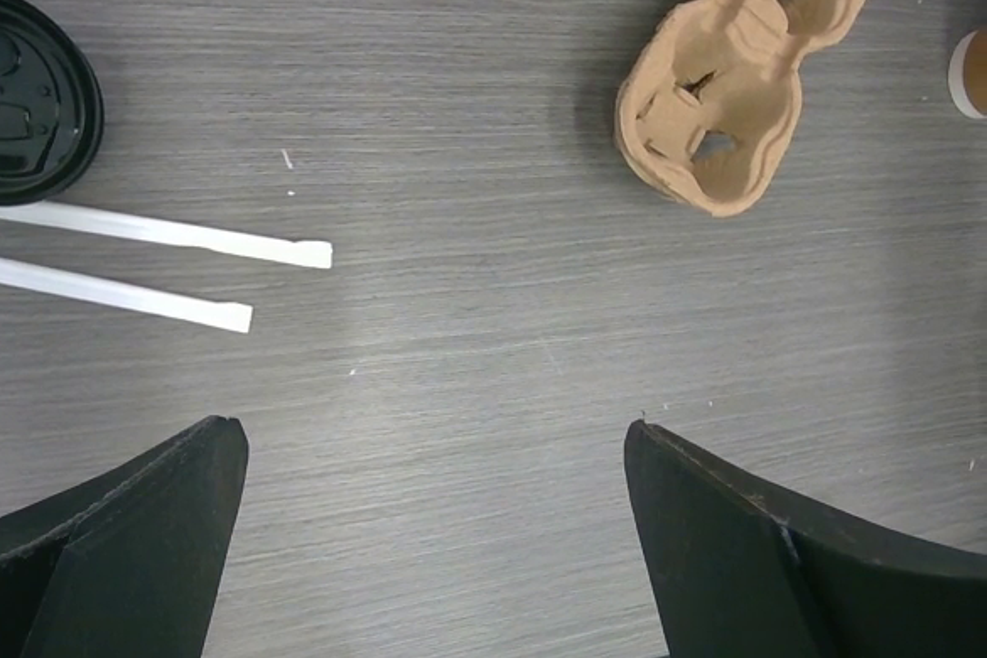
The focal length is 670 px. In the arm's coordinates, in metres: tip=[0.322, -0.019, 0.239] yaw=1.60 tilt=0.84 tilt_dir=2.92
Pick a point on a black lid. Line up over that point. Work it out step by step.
Black lid: at (2, 90)
Going straight down, the gripper lands at: (330, 355)
Offset right in the picture ≈ -0.148 m
Offset up in the picture ≈ 0.126 m
Picture right, in the arm's axes = (cos(yaw), sin(yaw)) = (cos(1.60), sin(1.60)) = (-0.029, 1.000)
Picture up, in the arm's axes = (-sin(yaw), cos(yaw)) = (-1.000, -0.029)
Move = offset right × picture right + offset up × picture up = -0.148 × (-0.029, 1.000) + 0.126 × (-1.000, -0.029) = (-0.122, -0.152) m
Goal = tip + move = (0.322, -0.019) + (-0.122, -0.152) = (0.200, -0.171) m
Distance to move = √((-0.122)² + (-0.152)²) = 0.195 m
Lined up before the move (within 0.02 m)? 0.195 ≥ 0.02, so no
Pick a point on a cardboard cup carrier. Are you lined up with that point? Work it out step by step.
Cardboard cup carrier: at (711, 98)
Going straight down, the gripper lands at: (330, 355)
Offset right in the picture ≈ 0.229 m
Offset up in the picture ≈ 0.152 m
Picture right, in the arm's axes = (cos(yaw), sin(yaw)) = (cos(1.60), sin(1.60)) = (-0.029, 1.000)
Picture up, in the arm's axes = (-sin(yaw), cos(yaw)) = (-1.000, -0.029)
Move = offset right × picture right + offset up × picture up = 0.229 × (-0.029, 1.000) + 0.152 × (-1.000, -0.029) = (-0.159, 0.225) m
Goal = tip + move = (0.322, -0.019) + (-0.159, 0.225) = (0.163, 0.206) m
Distance to move = √((-0.159)² + 0.225²) = 0.276 m
Lined up (within 0.02 m)? 0.276 ≥ 0.02, so no
